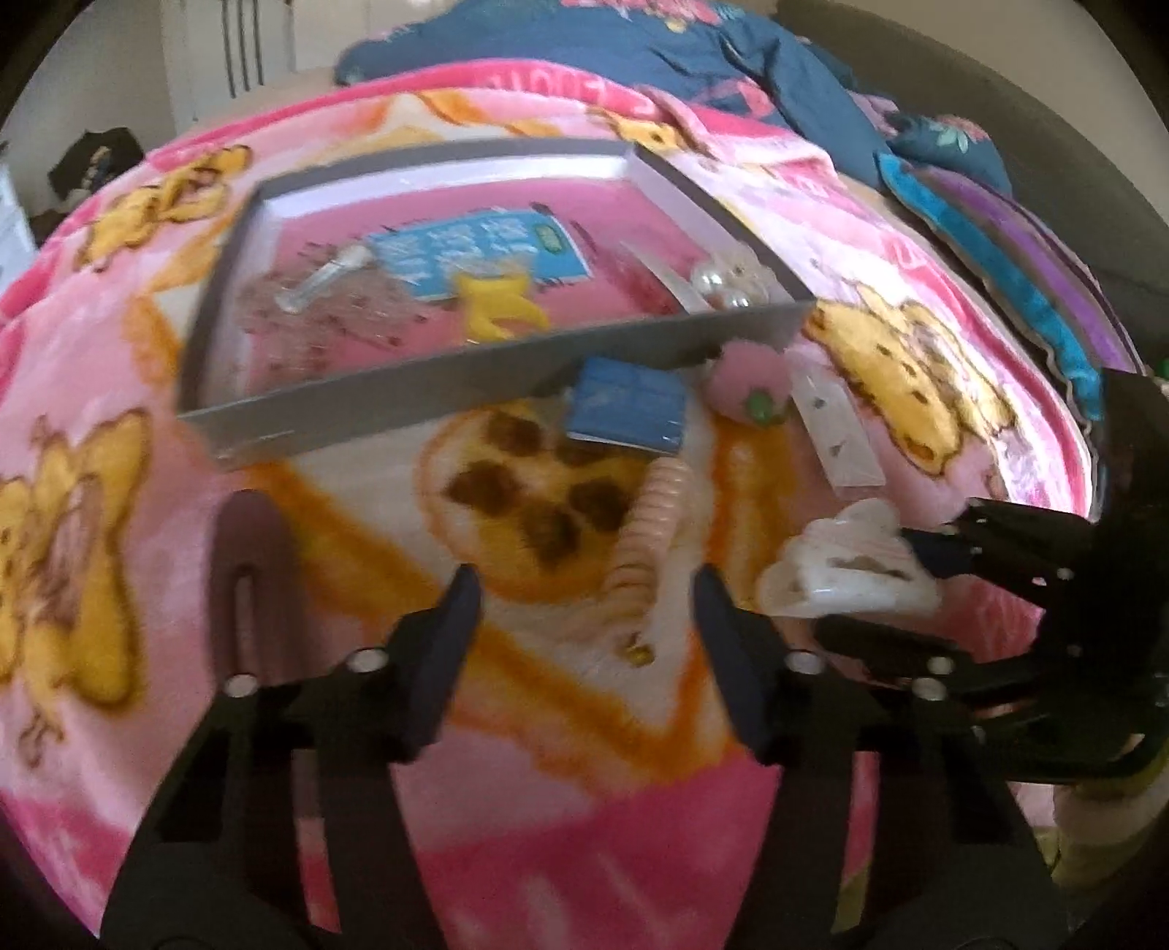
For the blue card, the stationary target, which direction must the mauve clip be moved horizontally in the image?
right
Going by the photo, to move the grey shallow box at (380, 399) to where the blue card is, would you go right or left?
right
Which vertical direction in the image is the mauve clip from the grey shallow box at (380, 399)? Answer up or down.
down
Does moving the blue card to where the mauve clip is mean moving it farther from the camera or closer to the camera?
closer
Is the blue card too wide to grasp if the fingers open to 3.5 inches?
no
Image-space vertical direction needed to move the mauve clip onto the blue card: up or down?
up
